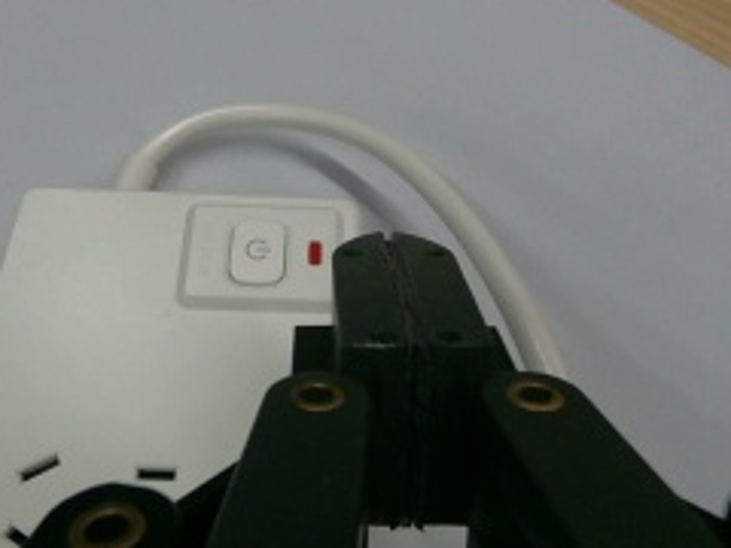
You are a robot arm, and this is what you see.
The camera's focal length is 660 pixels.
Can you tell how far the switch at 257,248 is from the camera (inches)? 6.3 inches
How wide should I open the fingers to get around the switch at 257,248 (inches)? 0.5 inches
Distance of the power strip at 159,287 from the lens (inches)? 6.0 inches
